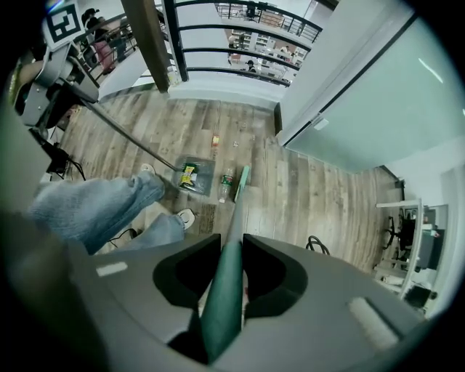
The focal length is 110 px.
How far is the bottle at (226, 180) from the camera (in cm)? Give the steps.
Physical size ≈ 27.1 cm
Opposite edges: (222, 202), (230, 165)
Size in pixels = √((230 − 222)² + (202 − 165)²) = 38 px
Distance from the camera = focal length × physical size / size in pixels = 110 × 27.1 / 38 = 78.4 cm
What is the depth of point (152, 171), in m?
0.742
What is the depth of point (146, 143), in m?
0.774
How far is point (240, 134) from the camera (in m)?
0.866
